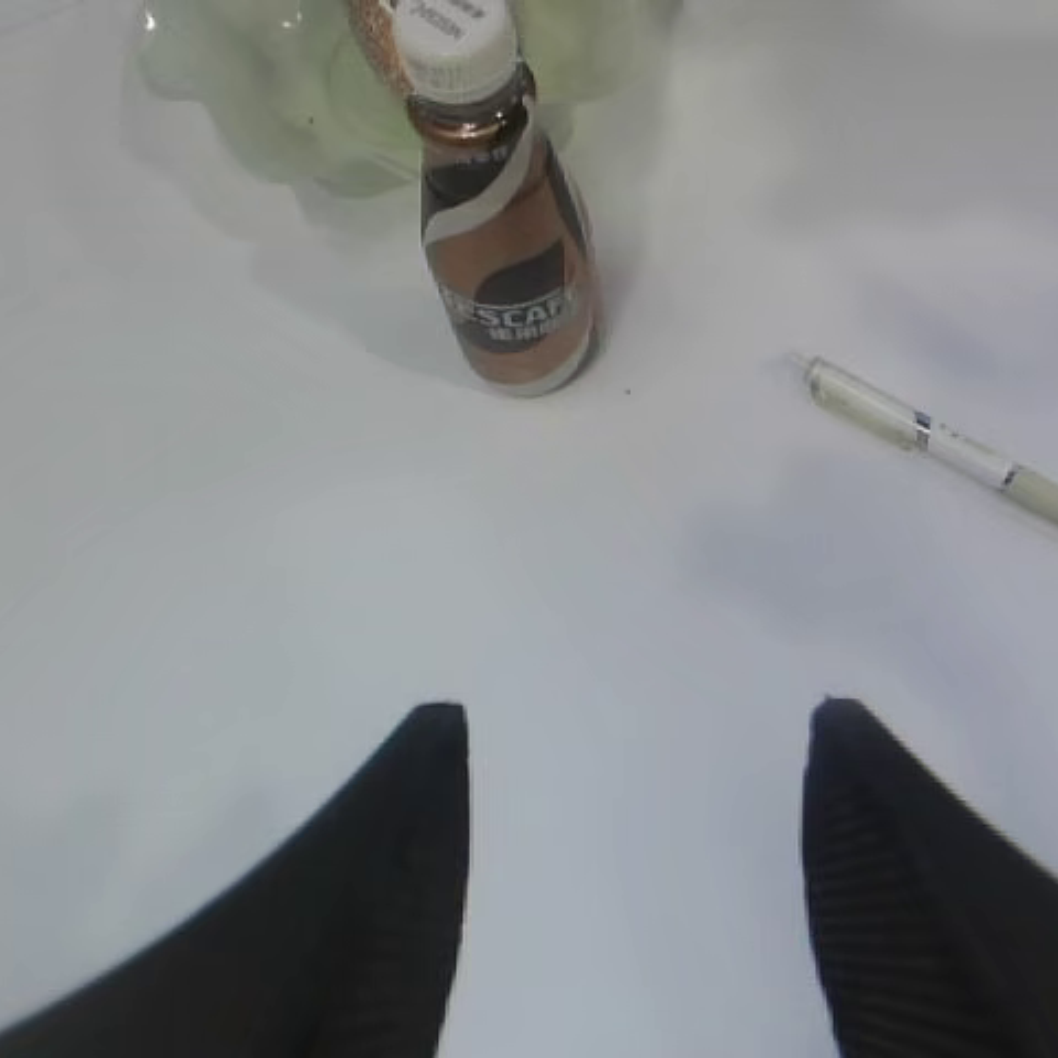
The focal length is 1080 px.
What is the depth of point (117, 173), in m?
0.481
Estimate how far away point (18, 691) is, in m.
0.390
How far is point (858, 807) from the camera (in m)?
0.096
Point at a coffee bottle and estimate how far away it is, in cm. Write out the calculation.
Pixel: (508, 247)
Opposite edges: (421, 206), (568, 180)
Apparent span = √((568 − 421)² + (206 − 180)²) = 149 px
Actual span ≈ 4.7 cm
Distance = focal length × actual span / apparent span = 1080 × 4.7 / 149 = 34.1 cm
